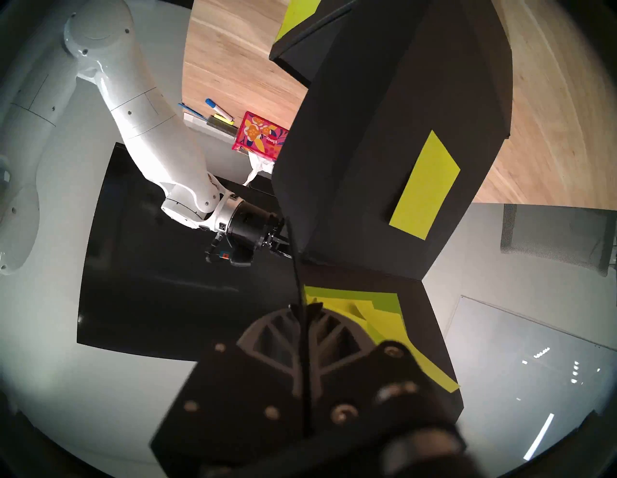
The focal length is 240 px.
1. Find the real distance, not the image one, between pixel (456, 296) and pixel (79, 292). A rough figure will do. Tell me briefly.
Roughly 313 centimetres.
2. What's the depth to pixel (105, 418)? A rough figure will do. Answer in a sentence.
That's 105 centimetres.
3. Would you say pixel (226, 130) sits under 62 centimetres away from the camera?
No.
